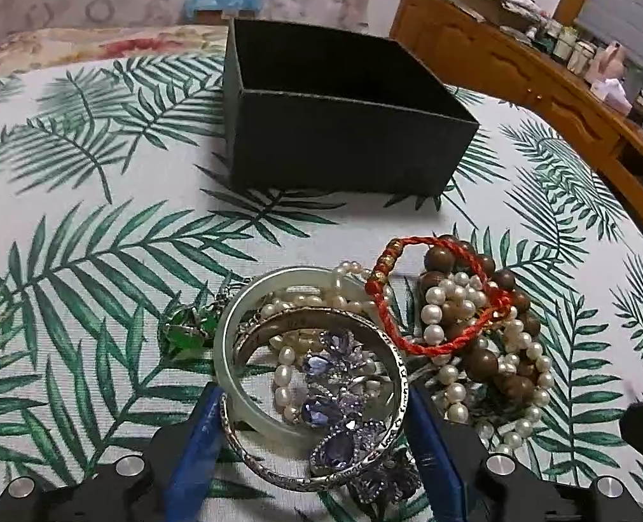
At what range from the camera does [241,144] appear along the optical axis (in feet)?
0.573

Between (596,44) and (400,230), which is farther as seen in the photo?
(596,44)

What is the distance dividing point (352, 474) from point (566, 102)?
1506 millimetres

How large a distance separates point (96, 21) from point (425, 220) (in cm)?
209.9

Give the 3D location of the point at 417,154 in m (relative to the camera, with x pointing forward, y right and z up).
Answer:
(0.202, 0.052, 0.058)

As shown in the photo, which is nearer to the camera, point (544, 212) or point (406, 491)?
point (406, 491)

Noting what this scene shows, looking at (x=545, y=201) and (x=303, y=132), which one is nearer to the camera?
(x=303, y=132)

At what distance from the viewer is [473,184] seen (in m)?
0.261

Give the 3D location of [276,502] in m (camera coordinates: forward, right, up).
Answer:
(0.108, -0.014, -0.077)

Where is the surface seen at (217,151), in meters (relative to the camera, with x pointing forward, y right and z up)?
(0.217, -0.060, 0.064)

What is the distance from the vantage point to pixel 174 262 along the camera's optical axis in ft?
0.525

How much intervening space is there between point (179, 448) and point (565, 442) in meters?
0.168

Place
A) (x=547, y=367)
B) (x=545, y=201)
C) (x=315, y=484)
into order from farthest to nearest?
(x=545, y=201), (x=547, y=367), (x=315, y=484)

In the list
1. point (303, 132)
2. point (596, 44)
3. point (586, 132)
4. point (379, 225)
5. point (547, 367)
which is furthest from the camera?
point (596, 44)

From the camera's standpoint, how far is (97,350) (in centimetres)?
12.6

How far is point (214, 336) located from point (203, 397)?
3.4cm

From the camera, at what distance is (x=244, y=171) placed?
188mm

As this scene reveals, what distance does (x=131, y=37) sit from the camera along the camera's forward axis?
3.291 feet

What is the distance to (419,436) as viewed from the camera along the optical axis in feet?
0.317

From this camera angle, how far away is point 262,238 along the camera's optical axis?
0.181m

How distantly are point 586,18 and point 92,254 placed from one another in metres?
2.193

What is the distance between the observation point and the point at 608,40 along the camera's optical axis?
1.241m

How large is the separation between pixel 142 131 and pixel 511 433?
0.256 meters
